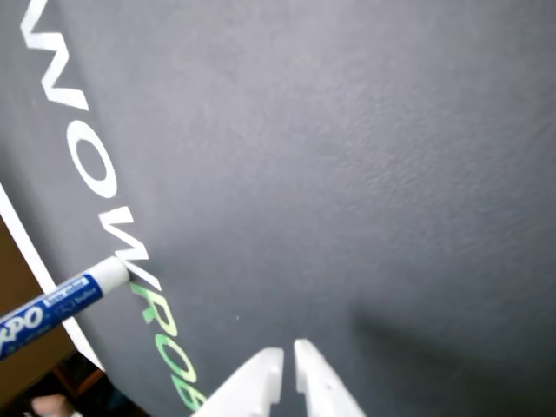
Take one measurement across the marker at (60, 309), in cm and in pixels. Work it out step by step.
Actual size ≈ 1.6 cm
Endpoints: (50, 293), (66, 318)
Size in the image = √((66 - 50)² + (318 - 293)²) = 30 px
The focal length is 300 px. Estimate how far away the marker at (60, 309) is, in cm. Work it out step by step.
Distance from the camera = focal length × actual size / size in the image = 300 × 1.6 / 30 = 16.0 cm
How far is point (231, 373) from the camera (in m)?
0.159
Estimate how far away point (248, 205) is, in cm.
9.8
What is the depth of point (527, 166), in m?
0.054
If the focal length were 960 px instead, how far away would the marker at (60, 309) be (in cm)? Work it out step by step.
Distance from the camera = focal length × actual size / size in the image = 960 × 1.6 / 30 = 51.2 cm
